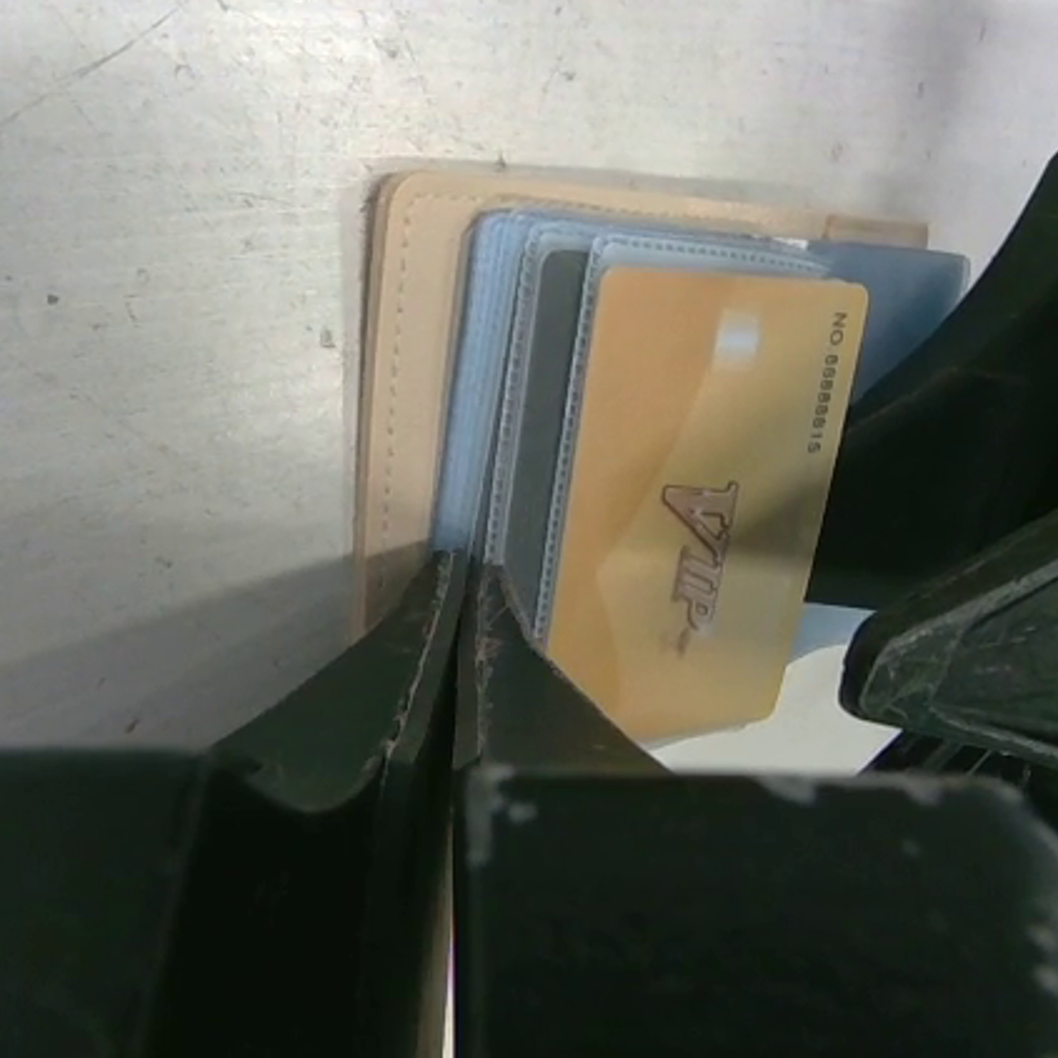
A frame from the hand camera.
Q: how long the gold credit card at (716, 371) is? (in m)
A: about 0.083 m
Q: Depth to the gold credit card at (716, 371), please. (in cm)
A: about 15.9 cm
